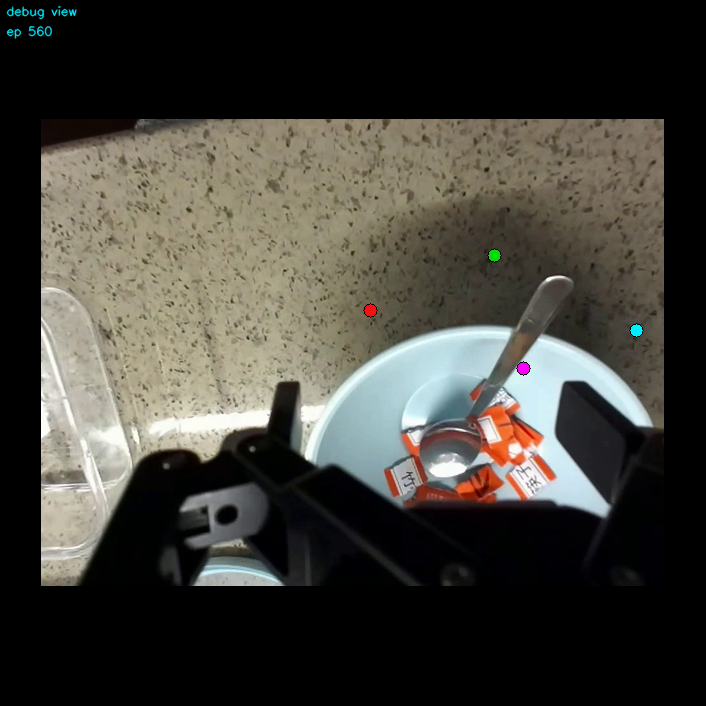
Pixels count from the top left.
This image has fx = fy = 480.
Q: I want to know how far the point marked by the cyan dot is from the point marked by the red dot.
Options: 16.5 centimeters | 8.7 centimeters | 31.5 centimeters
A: 16.5 centimeters
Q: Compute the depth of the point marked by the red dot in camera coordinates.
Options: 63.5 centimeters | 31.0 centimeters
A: 31.0 centimeters
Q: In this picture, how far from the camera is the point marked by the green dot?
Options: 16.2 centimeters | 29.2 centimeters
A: 29.2 centimeters
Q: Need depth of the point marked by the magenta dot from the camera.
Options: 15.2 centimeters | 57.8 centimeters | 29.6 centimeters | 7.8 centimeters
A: 29.6 centimeters
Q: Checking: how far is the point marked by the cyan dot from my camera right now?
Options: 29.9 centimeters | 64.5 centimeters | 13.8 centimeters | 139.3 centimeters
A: 29.9 centimeters
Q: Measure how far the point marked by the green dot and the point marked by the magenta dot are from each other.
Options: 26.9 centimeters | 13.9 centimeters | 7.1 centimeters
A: 7.1 centimeters
